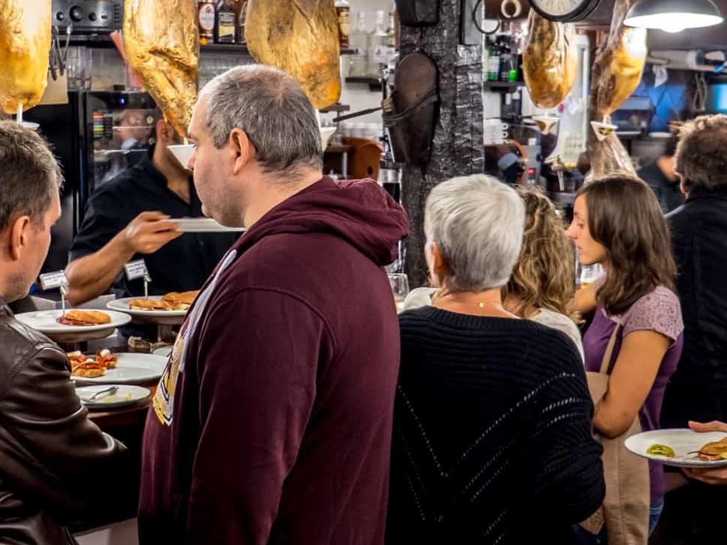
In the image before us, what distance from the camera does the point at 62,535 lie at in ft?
7.28

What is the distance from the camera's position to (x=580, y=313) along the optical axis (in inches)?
166

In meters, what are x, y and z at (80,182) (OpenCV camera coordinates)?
(-1.82, -0.58, 7.31)

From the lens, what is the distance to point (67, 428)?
210 centimetres

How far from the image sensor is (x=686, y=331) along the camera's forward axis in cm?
414

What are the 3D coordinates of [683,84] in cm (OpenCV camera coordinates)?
(300, -178, 1119)

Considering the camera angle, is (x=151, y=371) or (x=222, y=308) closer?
(x=222, y=308)

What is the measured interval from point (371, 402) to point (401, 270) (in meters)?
2.84

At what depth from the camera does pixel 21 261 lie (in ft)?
7.13

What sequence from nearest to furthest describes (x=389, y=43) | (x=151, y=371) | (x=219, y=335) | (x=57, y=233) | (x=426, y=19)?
(x=219, y=335) < (x=151, y=371) < (x=426, y=19) < (x=57, y=233) < (x=389, y=43)

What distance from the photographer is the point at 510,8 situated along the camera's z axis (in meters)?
4.83

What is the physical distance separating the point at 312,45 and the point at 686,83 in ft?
26.2

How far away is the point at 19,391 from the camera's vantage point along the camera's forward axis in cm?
201

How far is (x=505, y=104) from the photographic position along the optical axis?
10233 mm

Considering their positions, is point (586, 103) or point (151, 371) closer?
point (151, 371)

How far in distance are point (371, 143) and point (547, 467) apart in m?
5.79

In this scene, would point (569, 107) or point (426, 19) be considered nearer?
point (426, 19)

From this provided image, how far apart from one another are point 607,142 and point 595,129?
0.74ft

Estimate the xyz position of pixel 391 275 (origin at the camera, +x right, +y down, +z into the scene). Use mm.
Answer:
(87, 9, 3791)

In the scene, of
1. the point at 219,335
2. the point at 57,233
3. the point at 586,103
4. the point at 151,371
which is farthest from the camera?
the point at 586,103

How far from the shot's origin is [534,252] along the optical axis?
10.5ft

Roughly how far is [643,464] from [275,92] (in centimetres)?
177

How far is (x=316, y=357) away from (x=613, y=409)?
152cm
